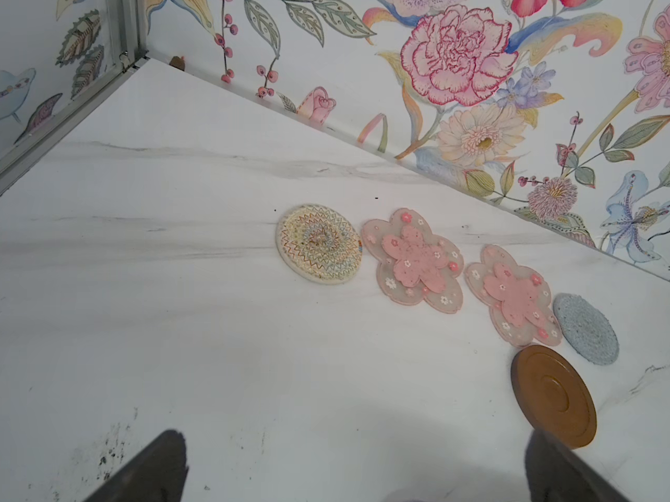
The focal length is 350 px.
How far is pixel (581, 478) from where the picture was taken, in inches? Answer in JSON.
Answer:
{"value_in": 2.8}
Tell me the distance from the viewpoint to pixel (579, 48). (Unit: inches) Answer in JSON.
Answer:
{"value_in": 18.3}
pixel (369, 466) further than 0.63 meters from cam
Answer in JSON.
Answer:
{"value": false}
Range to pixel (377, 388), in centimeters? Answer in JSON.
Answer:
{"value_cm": 33.8}
